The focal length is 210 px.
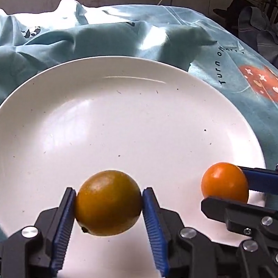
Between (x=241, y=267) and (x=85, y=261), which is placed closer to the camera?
(x=241, y=267)

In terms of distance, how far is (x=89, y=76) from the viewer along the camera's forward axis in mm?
242

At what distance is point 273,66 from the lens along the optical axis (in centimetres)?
44.1

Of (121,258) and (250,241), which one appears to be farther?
(121,258)

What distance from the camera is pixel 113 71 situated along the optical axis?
0.253 meters

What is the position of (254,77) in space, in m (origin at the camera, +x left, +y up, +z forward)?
(-0.216, 0.110, 0.338)

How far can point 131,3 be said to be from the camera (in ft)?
3.009

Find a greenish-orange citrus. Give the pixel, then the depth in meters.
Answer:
(108, 203), 0.104 meters

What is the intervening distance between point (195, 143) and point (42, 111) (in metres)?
0.162

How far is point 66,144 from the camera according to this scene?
0.188 m

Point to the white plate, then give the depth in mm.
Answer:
(25, 113), 185 mm

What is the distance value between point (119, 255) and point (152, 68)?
217 millimetres

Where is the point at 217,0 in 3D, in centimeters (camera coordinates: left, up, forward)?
(-51.7, 83.6, 103.9)

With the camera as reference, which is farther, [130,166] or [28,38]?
[28,38]

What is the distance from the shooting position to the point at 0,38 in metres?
0.297

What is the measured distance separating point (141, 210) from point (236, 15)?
1158 mm

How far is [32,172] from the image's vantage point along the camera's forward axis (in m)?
0.160

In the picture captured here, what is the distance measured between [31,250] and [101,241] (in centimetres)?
7.9

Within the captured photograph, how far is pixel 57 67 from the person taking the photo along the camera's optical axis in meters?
0.222
